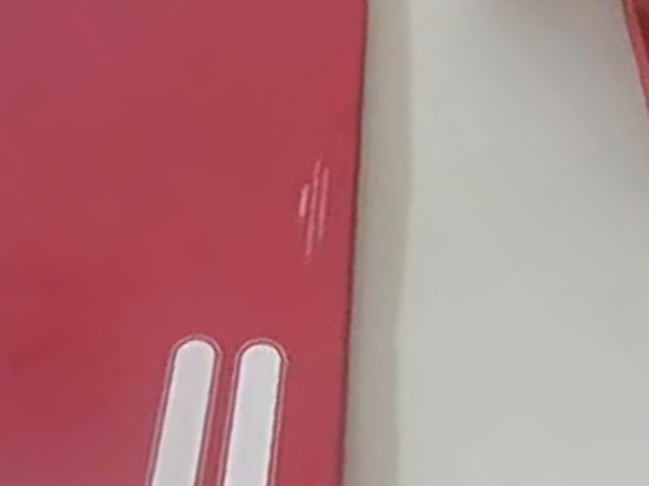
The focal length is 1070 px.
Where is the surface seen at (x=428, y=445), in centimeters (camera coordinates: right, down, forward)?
(3.0, 5.8, 31.8)

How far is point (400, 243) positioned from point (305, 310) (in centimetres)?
4.4

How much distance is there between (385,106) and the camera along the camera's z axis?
1.279 ft

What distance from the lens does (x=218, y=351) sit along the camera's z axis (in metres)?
0.323

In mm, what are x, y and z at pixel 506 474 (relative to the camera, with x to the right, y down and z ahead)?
(52, 66, 318)

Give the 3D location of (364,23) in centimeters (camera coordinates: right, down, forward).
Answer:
(1.6, -8.7, 41.5)

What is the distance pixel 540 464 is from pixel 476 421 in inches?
0.85

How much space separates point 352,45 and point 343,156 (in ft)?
0.196

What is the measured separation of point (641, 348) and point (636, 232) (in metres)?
0.040

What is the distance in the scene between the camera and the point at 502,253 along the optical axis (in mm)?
357

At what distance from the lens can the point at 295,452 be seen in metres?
0.305

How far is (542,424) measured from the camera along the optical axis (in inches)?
12.94

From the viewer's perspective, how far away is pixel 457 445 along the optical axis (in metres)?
0.320

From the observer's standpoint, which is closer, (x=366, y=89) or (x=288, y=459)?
(x=288, y=459)

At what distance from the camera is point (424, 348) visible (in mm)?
335

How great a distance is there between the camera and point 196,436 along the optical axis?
1.007 ft

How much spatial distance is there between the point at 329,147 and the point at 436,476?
119 mm

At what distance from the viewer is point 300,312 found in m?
0.331

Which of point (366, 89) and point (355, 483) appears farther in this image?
point (366, 89)

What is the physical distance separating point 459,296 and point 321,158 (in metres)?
0.067
